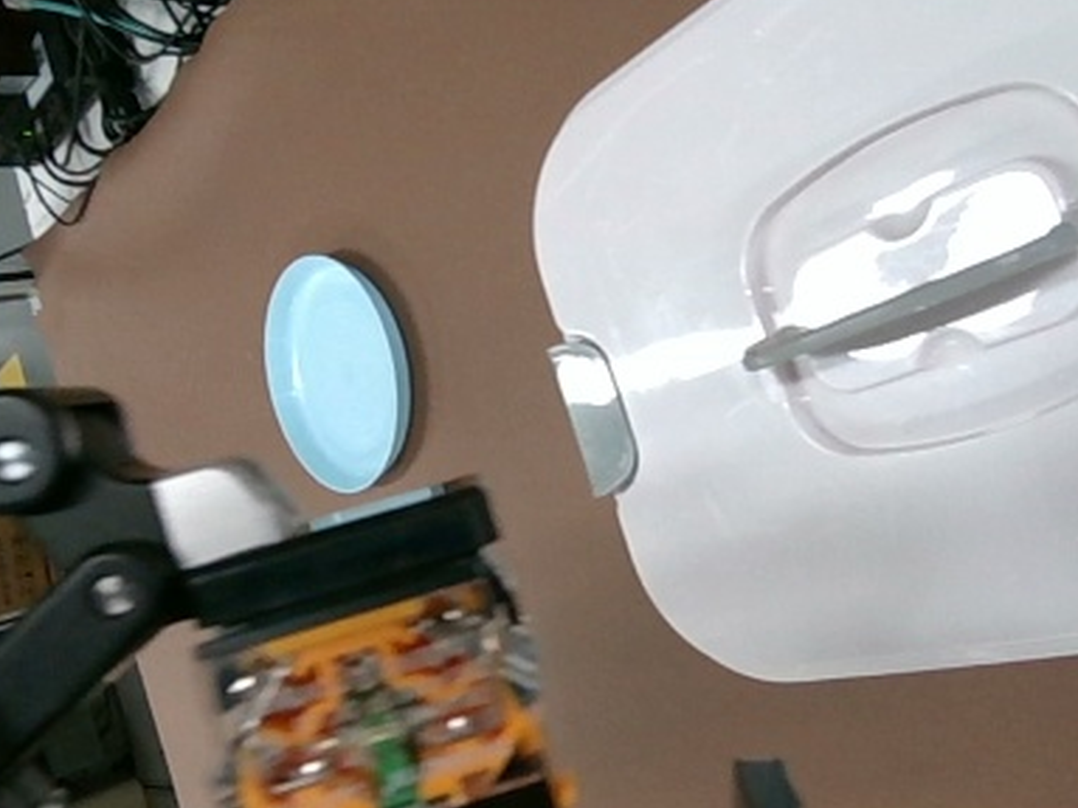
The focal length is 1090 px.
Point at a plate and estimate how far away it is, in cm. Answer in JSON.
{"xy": [339, 364], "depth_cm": 83.0}
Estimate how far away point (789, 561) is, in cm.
38.8
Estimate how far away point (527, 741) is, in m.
0.131
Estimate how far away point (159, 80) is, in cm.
98.1
